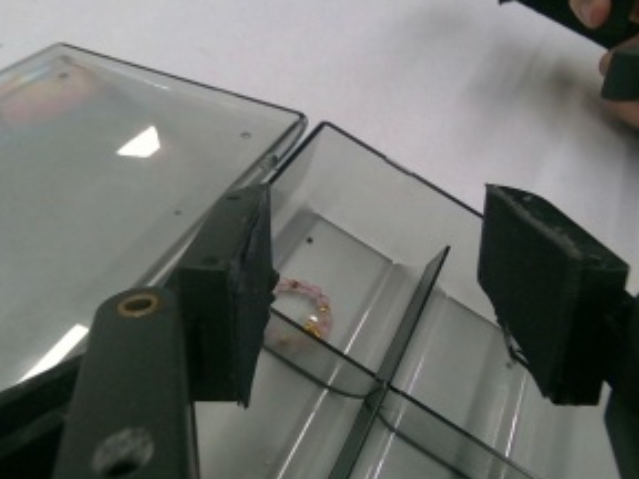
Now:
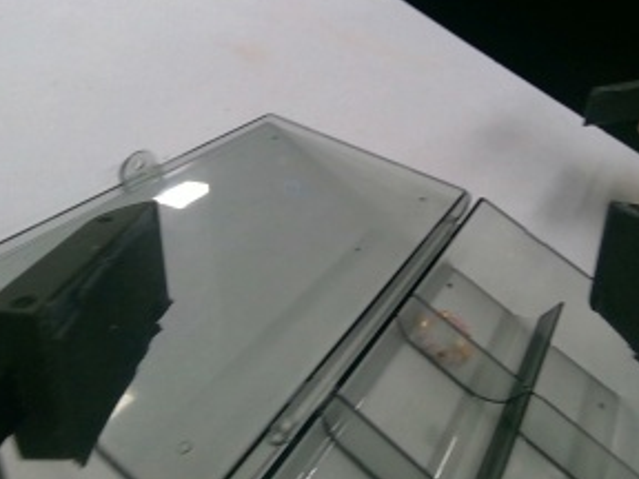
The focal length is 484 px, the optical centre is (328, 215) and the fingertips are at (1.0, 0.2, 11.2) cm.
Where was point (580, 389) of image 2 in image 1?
[482, 346]
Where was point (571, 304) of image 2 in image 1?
[457, 248]
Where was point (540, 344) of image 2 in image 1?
[417, 307]
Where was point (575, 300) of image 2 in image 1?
[462, 243]
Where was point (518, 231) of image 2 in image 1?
[380, 161]
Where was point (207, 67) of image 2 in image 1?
out of view
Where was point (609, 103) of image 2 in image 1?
out of view
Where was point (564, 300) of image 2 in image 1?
[450, 244]
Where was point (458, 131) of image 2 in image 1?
[343, 33]
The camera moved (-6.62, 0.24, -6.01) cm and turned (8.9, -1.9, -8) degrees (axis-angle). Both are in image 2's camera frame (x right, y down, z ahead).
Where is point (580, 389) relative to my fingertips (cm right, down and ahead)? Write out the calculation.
Match in image 1: (482, 346)
Lens distortion: small
Corrected for the turn = (482, 346) rotated by (-8.9, 1.9, 8) degrees = (483, 456)
Parallax in x = 483 - 580 = -97 px
Pixels from centre = 483 - 328 = 155 px
Depth = (focal length * move right - pixels from centre * move ahead) / parallax = (484 * (-6.62) - 155 * (-6.01)) / (-97) = (-3204.08 - (-931.55)) / (-97) = -2272.53 / (-97) = 23.4 cm
Right of the camera = (x - centre x) * depth / focal length = (580 - 328) * 23.4 / 484 = 12.2 cm
Down from the camera = (y - centre y) * depth / focal length = (389 - 215) * 23.4 / 484 = 8.4 cm
From the fingertips = (right, down, depth) - fingertips = (12.2, 8.4, 23.4) - (1.0, 0.2, 11.2) = (11.2, 8.2, 12.2) cm
If I closed now, would that point be between the fingertips? no
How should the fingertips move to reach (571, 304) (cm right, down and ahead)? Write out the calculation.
Match in image 1: (457, 248)
Lens distortion: small
Corrected for the turn = (457, 248) rotated by (-8.9, 1.9, 8) degrees = (467, 345)
Parallax in x = 467 - 571 = -104 px
Pixels from centre = 467 - 328 = 139 px
Depth = (focal length * move right - pixels from centre * move ahead) / parallax = (484 * (-6.62) - 139 * (-6.01)) / (-104) = (-3204.08 - (-835.39)) / (-104) = -2368.69 / (-104) = 22.8 cm
Right of the camera = (x - centre x) * depth / focal length = (571 - 328) * 22.8 / 484 = 11.4 cm
Down from the camera = (y - centre y) * depth / focal length = (304 - 215) * 22.8 / 484 = 4.2 cm
From the fingertips = (right, down, depth) - fingertips = (11.4, 4.2, 22.8) - (1.0, 0.2, 11.2) = (10.4, 4.0, 11.6) cm
If I closed now, would that point be between the fingertips? no
